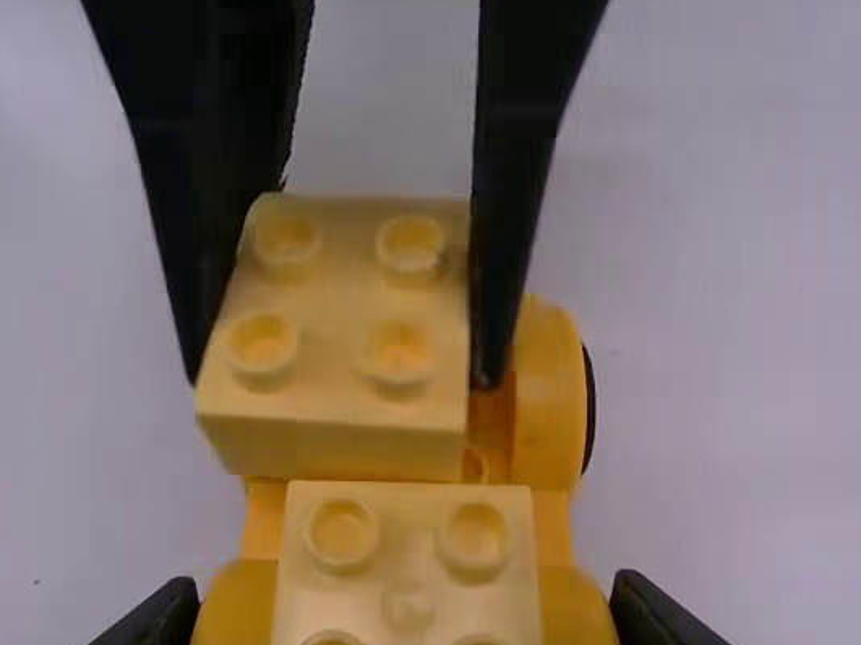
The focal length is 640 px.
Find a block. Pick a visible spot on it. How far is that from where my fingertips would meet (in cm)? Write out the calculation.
Where the fingertips would meet: at (407, 611), depth ≈ 9.5 cm
Block: at (333, 378), depth ≈ 7.8 cm
Ahead = object depth − fingertip depth = 7.8 − 9.5 = -1.7 cm
Right of the fingertips ≈ -0.9 cm
Down from the fingertips ≈ -3.5 cm
Distance = √(ahead² + right² + down²) = √((-1.7)² + (-0.9)² + (-3.5)²) = 4.0 cm
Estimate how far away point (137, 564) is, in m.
0.115
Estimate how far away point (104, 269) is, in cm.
14.8
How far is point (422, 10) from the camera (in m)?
0.199
